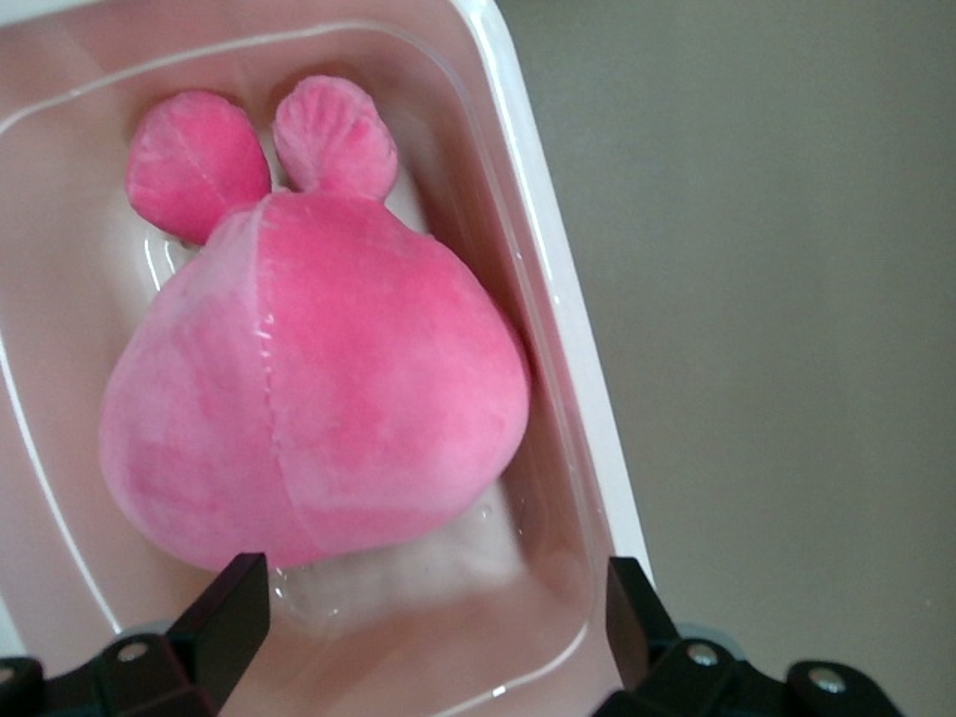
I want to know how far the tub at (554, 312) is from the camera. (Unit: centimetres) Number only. 20.1
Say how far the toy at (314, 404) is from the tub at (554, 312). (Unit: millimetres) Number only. 87
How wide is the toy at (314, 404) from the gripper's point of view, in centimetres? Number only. 14.0
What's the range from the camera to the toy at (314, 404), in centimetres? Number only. 19.1
